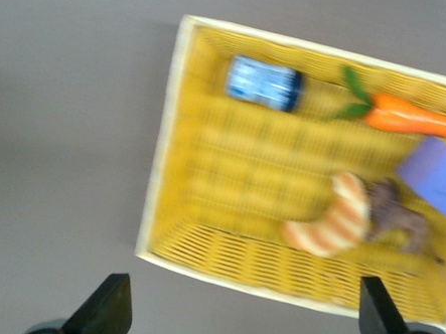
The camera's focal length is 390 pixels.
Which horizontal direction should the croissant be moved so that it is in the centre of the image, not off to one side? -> left
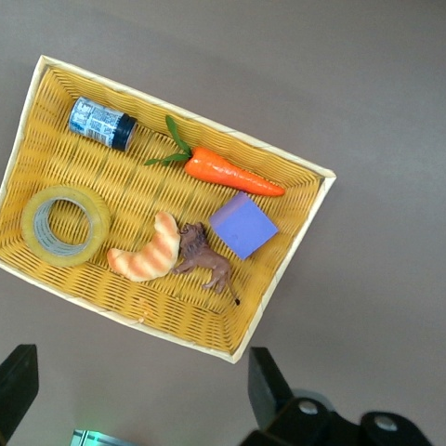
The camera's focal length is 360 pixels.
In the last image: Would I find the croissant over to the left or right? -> left
